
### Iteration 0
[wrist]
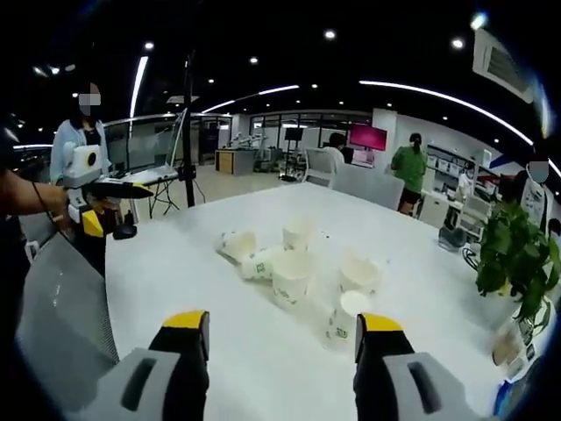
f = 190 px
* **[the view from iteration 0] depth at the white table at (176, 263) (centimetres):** 38.1
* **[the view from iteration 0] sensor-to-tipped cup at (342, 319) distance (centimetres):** 20.9

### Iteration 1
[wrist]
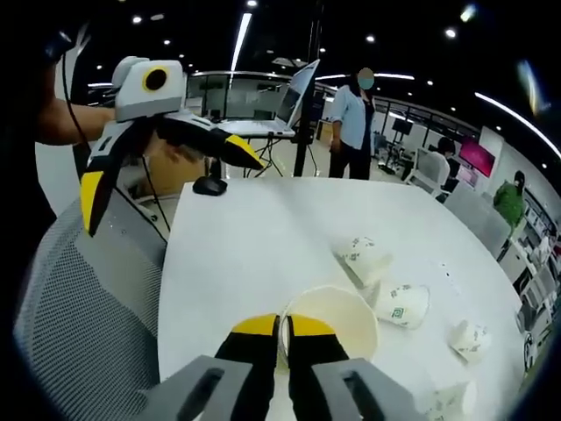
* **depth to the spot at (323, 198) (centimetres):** 51.9

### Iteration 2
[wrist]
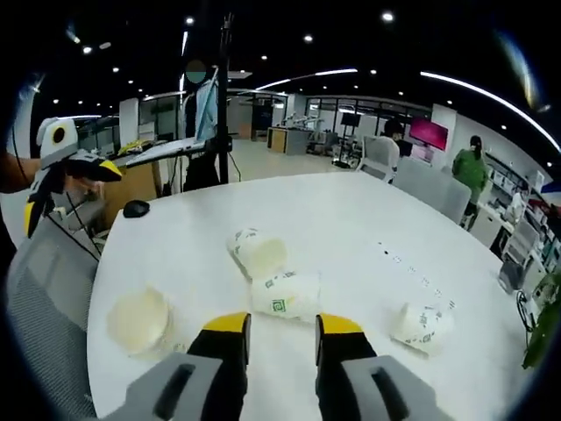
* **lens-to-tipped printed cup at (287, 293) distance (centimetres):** 20.1
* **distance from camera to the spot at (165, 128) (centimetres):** 484.9

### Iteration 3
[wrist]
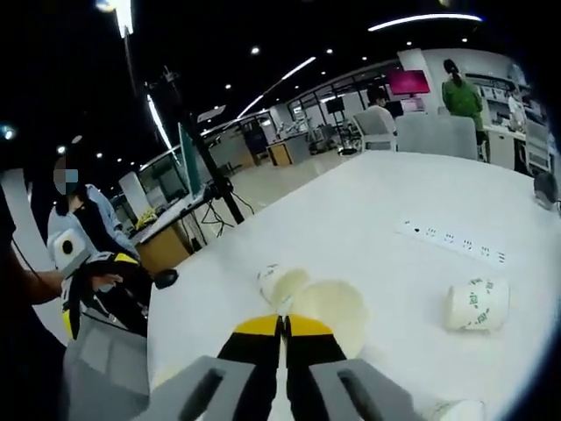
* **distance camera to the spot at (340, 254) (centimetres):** 33.7
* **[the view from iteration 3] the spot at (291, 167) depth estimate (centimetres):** 476.1
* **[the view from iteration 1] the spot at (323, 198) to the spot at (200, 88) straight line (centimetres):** 700.8

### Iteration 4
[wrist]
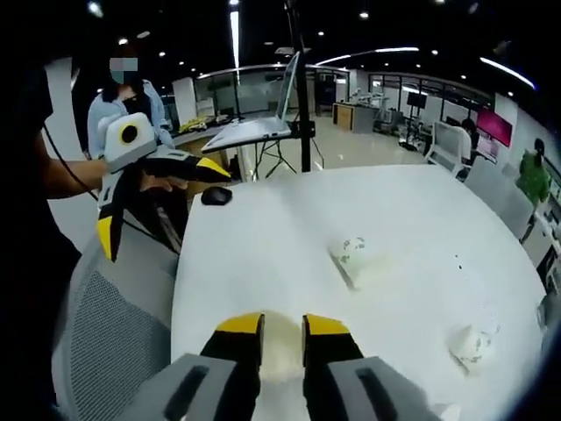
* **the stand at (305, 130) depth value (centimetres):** 60.6
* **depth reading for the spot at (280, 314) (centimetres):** 25.6
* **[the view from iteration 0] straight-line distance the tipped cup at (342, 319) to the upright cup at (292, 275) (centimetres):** 9.9

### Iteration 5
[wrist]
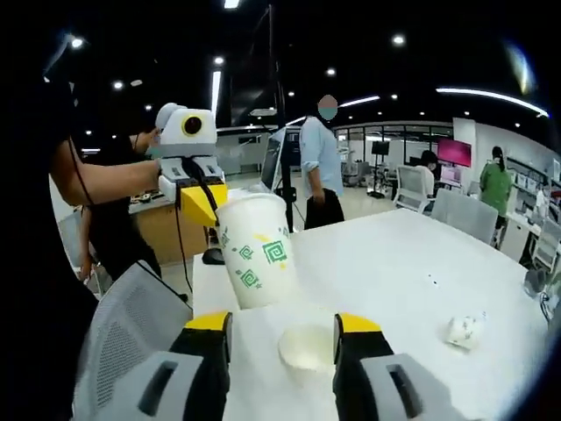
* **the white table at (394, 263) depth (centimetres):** 48.4
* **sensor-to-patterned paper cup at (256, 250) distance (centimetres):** 13.2
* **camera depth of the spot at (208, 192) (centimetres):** 16.6
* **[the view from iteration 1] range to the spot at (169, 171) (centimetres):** 157.2
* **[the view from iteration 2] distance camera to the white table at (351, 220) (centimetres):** 47.8
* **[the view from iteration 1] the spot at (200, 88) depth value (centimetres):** 468.3
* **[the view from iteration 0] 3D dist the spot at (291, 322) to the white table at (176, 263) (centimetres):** 29.2
